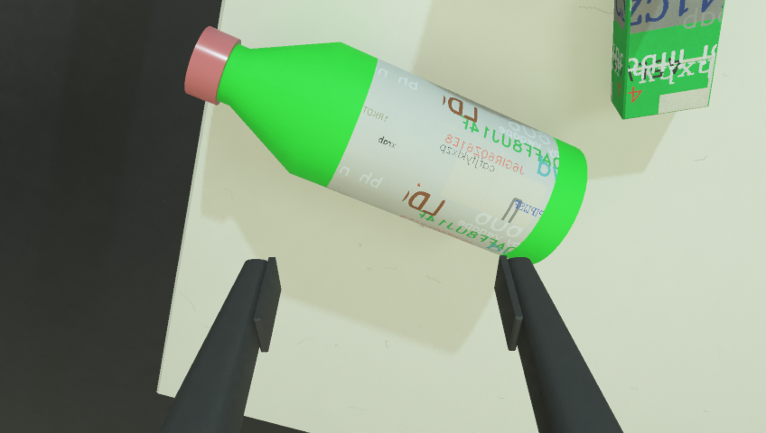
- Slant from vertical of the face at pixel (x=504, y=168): 48 deg
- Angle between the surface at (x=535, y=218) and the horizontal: 16 deg
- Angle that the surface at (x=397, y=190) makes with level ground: 8 deg
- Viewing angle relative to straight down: 38 deg
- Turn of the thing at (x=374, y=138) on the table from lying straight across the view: 23 deg
